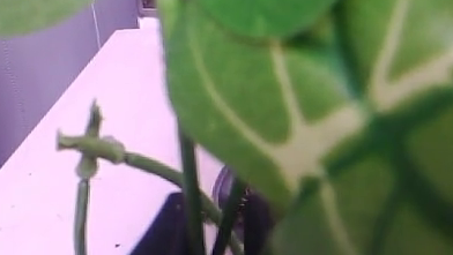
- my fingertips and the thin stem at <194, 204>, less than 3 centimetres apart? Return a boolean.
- true
